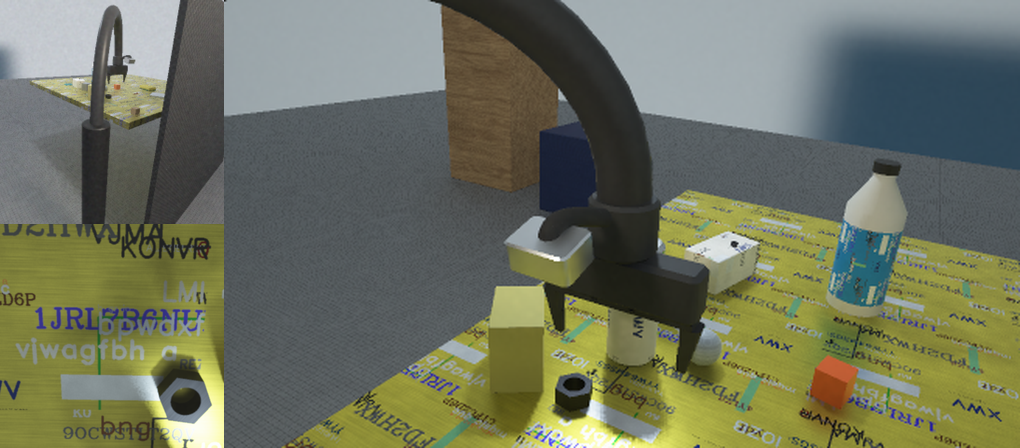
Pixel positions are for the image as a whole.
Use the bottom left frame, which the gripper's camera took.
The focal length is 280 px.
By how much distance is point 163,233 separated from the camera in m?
0.17

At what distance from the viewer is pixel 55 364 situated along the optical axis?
20.1 centimetres

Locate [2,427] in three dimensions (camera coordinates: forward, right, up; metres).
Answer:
(0.217, -0.082, -0.069)

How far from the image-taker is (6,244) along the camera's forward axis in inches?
7.16

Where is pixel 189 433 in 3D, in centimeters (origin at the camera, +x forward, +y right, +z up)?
(20.8, 6.0, -7.5)

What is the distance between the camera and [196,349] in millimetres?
191

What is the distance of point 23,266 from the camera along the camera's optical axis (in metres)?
0.18

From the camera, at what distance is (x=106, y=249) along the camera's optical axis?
17.8 centimetres

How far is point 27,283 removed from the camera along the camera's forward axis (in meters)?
0.19

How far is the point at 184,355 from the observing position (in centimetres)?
19.3

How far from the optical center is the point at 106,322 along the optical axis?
191 millimetres

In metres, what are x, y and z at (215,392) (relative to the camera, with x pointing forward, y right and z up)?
(0.198, 0.076, -0.041)
